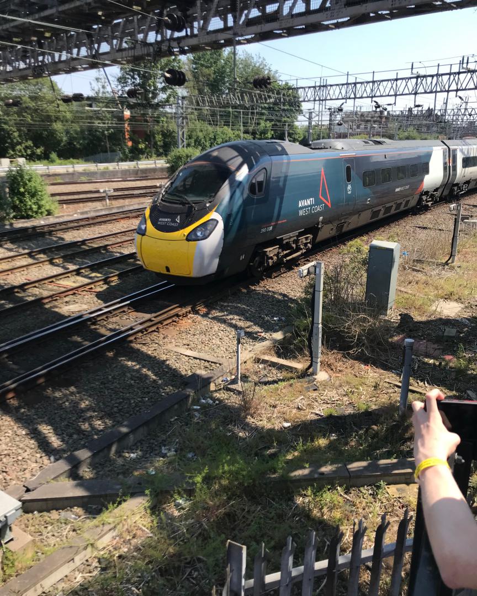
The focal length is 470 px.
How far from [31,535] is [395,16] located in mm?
10924

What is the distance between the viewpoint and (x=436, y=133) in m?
55.6

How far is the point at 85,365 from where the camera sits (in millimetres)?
6797

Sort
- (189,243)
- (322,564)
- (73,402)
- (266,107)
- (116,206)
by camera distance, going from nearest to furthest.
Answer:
(322,564)
(73,402)
(189,243)
(116,206)
(266,107)

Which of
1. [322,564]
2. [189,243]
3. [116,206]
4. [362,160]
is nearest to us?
[322,564]

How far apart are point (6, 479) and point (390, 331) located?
18.4 feet

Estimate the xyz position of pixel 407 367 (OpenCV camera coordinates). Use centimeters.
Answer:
(179, 74, 498)

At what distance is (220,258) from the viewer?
8688 mm

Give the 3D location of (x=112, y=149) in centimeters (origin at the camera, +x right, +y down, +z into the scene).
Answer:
(-1458, -1713, 5409)

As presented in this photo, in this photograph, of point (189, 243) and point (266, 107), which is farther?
point (266, 107)

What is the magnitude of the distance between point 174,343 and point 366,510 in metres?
4.36

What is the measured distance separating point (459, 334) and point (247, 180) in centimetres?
459

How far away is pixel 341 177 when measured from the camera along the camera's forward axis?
11750 millimetres

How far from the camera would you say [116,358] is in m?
7.01

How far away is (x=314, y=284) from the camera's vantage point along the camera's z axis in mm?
6137

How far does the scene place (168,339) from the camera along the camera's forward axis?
767cm

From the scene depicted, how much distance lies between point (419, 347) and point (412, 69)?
28.8 meters

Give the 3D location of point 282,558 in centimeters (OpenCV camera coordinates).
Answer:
(21, 124, 222)

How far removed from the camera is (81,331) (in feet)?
25.9

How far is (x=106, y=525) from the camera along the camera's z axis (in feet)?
11.9

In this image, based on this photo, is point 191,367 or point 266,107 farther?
point 266,107

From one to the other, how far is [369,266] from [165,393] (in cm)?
418

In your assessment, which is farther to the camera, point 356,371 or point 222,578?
point 356,371
